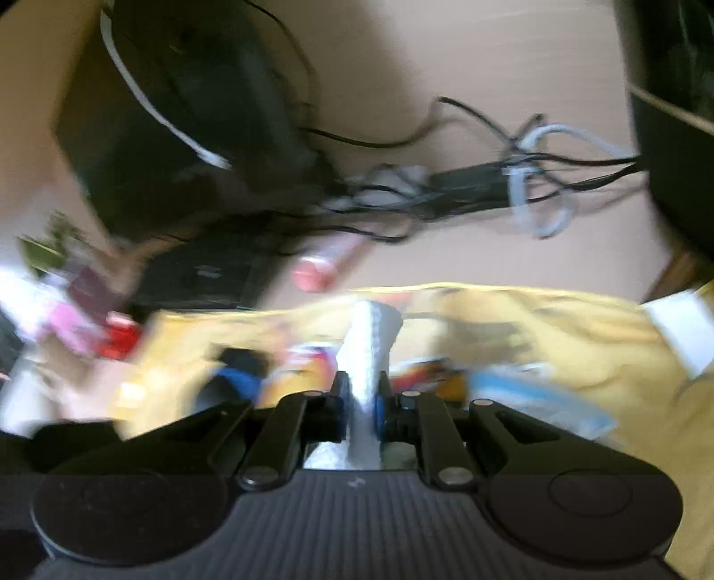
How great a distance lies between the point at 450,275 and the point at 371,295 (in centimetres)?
7.5

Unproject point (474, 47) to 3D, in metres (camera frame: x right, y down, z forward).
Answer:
(0.127, -0.277, 0.269)

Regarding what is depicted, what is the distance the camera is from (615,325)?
0.600ft

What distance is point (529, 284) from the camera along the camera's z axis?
253 millimetres

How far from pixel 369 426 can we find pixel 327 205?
0.373 meters

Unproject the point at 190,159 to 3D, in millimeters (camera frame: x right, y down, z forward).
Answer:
(-212, -180, 360)

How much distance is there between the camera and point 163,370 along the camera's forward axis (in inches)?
14.64

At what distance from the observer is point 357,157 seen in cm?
44.9

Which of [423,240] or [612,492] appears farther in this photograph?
[423,240]

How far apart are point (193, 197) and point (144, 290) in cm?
23.8

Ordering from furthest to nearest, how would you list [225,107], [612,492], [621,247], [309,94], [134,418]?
[309,94] > [134,418] > [225,107] > [621,247] > [612,492]

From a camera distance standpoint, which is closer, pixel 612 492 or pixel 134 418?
pixel 612 492

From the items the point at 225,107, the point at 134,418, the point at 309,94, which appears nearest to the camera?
the point at 225,107

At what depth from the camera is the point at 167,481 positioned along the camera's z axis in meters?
0.047

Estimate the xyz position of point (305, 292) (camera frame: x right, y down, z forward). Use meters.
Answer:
(-0.058, -0.010, 0.372)

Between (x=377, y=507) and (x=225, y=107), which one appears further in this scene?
(x=225, y=107)

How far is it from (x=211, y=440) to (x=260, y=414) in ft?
0.078

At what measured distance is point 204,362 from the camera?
352 mm

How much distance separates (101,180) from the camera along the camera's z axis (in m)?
0.503

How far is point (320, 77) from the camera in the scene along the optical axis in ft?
1.199

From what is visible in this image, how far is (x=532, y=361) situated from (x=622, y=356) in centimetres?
6.7

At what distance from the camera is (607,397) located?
0.517 ft

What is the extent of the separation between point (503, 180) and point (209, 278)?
0.385m
